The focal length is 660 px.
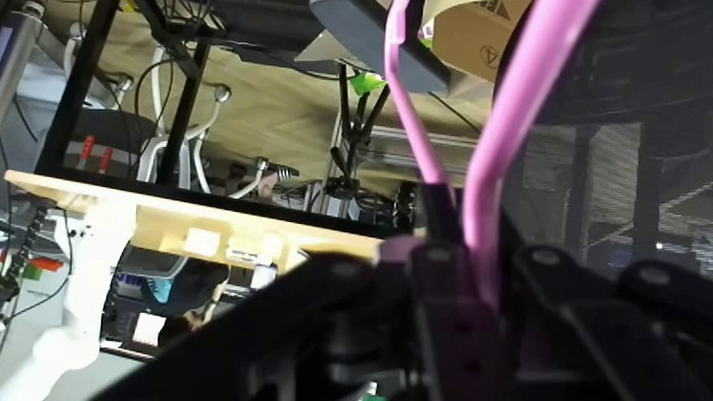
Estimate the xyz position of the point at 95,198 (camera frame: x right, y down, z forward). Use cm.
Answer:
(-62.2, -0.6, 156.2)

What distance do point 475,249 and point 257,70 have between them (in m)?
2.553

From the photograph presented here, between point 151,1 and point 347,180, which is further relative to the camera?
point 347,180

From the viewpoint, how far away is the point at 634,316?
10.4 centimetres

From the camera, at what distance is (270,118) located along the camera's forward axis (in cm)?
310.8

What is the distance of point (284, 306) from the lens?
111mm

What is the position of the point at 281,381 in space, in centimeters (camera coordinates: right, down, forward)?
(-1.2, 2.8, 10.3)

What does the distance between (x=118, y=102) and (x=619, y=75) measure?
2414mm

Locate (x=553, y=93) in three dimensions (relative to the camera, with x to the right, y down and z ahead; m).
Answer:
(0.283, -0.156, 0.951)

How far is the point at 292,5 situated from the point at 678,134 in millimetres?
1319

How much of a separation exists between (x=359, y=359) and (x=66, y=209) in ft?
6.115

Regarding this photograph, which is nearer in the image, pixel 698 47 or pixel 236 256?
pixel 698 47

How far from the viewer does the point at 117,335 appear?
4.227 meters

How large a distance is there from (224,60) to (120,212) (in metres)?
1.072

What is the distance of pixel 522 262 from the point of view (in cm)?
13.1

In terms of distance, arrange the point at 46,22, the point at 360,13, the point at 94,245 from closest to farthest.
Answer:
the point at 360,13, the point at 94,245, the point at 46,22

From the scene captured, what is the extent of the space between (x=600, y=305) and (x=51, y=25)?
280.1 centimetres

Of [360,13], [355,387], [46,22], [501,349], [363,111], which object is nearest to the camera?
[501,349]

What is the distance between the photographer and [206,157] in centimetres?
378.8

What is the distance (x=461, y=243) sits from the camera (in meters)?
0.139

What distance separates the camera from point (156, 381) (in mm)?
92

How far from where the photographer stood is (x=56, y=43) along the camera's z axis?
2.509m

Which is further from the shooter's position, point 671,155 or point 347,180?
point 347,180
